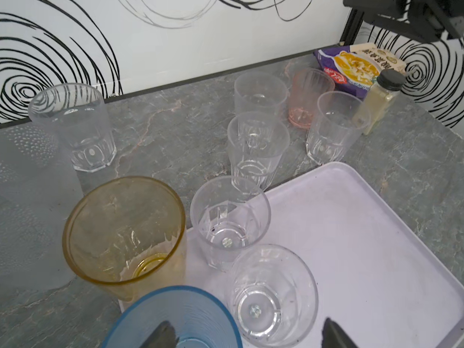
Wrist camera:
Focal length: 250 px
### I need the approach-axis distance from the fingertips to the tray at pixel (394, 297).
16.6 cm

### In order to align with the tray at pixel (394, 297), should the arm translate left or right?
right

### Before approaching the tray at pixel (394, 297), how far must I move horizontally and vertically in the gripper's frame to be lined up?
18.9 cm right, 17.4 cm down

